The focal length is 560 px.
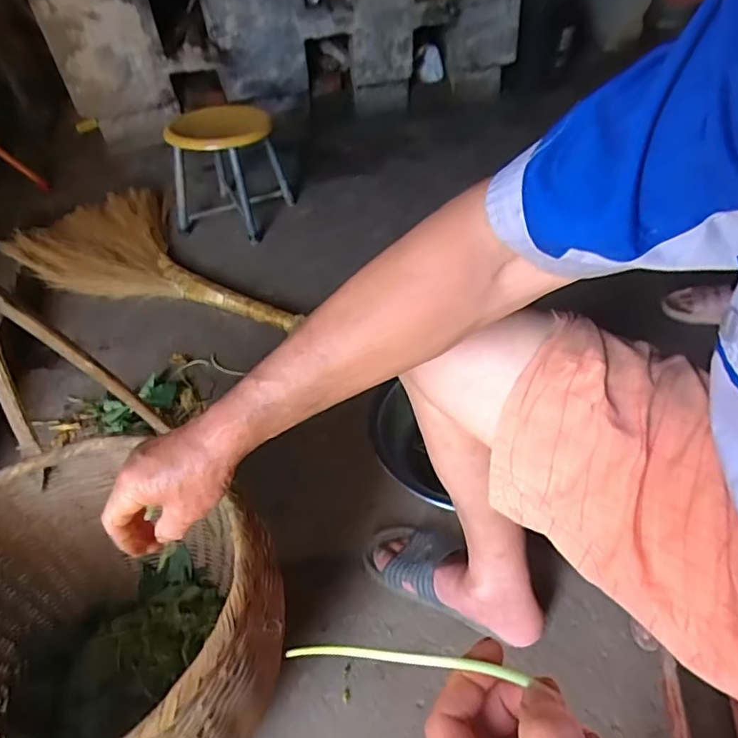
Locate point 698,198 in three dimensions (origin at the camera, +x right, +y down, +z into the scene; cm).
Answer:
(16.0, -8.3, 27.5)

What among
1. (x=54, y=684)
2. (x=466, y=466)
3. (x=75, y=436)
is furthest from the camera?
(x=75, y=436)

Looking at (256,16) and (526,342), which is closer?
(526,342)

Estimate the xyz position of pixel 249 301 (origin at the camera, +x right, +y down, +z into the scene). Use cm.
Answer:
(-27.1, -15.2, 127.6)

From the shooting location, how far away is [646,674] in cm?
72.4

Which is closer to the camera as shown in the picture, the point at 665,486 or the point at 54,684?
the point at 665,486

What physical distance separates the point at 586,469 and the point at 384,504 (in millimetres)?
485

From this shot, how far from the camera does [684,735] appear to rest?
0.598m

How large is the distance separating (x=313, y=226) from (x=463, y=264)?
4.616ft

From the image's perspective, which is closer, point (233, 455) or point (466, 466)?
point (233, 455)

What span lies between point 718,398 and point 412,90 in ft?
7.338

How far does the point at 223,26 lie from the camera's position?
6.899 ft

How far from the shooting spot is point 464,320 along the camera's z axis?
14.73 inches

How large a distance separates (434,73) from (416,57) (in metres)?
0.105

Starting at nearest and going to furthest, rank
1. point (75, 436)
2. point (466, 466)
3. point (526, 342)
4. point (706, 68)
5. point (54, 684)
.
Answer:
point (706, 68)
point (526, 342)
point (466, 466)
point (54, 684)
point (75, 436)

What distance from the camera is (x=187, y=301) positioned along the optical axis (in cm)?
135.9

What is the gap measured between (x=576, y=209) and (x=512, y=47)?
2.295 m

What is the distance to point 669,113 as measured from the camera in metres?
0.258

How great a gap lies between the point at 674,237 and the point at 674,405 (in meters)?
0.198

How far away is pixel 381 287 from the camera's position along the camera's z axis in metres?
0.360

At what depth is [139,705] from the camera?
62.6cm

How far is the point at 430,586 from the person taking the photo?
742 mm

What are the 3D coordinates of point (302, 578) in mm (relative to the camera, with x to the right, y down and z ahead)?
(-95, 300, 805)
